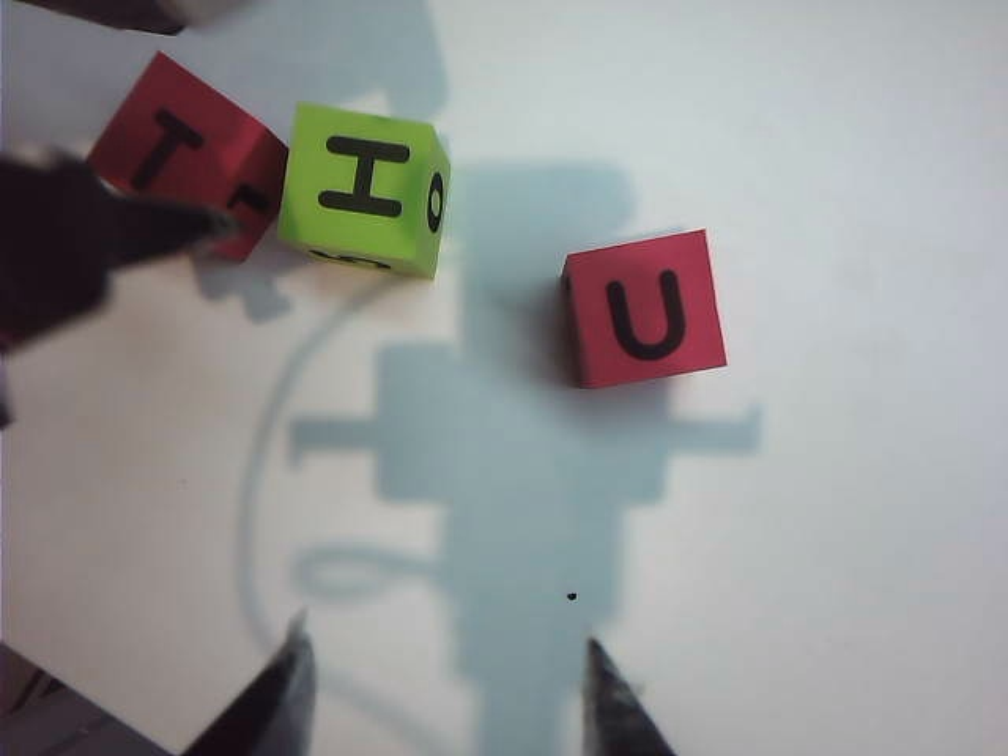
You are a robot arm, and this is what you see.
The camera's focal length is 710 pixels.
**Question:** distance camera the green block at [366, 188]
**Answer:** 26.2 cm or so.

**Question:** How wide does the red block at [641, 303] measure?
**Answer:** Somewhere near 5.1 cm.

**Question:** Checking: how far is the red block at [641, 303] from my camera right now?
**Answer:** 25.8 cm from the camera.

